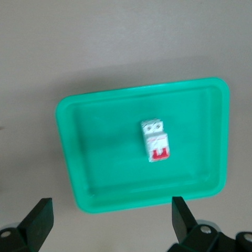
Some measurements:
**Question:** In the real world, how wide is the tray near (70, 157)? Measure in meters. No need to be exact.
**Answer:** approximately 0.34 m

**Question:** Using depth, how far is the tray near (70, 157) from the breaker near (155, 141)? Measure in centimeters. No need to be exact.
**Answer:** approximately 17 cm

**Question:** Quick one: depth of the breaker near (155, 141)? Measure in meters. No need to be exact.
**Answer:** approximately 0.36 m

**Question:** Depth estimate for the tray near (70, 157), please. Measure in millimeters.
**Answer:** approximately 409 mm

